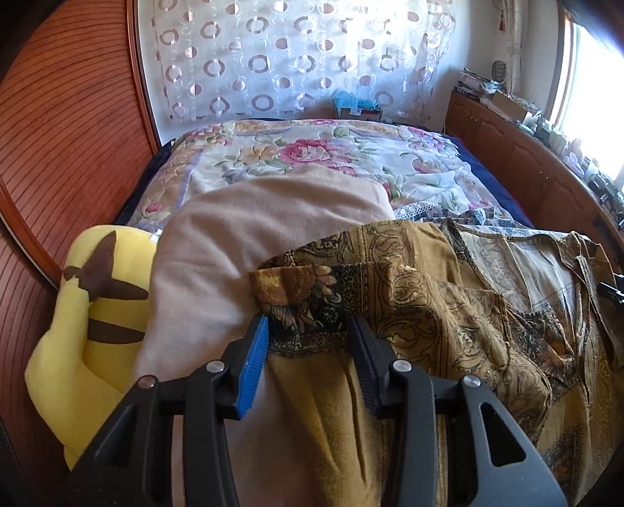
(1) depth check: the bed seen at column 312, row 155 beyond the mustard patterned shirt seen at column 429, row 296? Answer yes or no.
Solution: Yes.
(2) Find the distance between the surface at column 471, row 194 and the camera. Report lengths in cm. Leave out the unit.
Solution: 72
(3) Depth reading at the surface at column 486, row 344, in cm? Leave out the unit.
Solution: 11
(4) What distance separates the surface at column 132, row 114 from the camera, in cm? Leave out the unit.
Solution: 56
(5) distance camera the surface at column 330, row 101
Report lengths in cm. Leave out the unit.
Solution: 148
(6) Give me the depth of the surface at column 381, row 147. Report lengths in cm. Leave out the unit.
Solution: 88
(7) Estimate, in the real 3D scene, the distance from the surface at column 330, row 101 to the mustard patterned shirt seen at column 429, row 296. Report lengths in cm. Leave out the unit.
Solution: 181
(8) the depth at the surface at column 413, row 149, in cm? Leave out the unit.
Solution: 90
